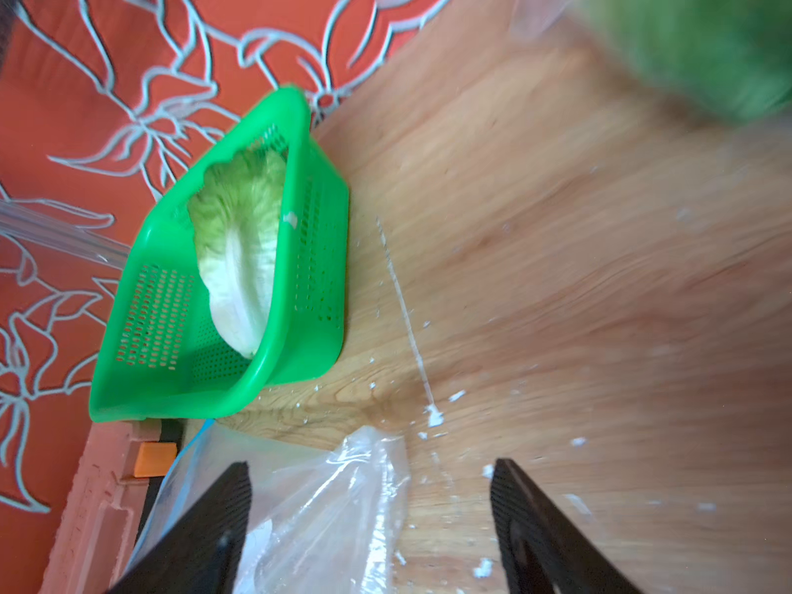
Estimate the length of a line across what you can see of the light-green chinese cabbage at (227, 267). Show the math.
Actual size ≈ 16.7 cm
Opposite edges: (220, 336), (240, 152)
Size in the image = √((240 - 220)² + (336 - 152)²) = 185 px
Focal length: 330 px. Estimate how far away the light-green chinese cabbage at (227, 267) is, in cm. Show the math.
Distance = focal length × actual size / size in the image = 330 × 16.7 / 185 = 29.8 cm
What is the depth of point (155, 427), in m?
0.404
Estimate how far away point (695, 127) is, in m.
0.176
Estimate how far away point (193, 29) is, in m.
0.374
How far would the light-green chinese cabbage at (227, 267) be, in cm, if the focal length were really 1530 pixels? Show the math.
Distance = focal length × actual size / size in the image = 1530 × 16.7 / 185 = 138.1 cm
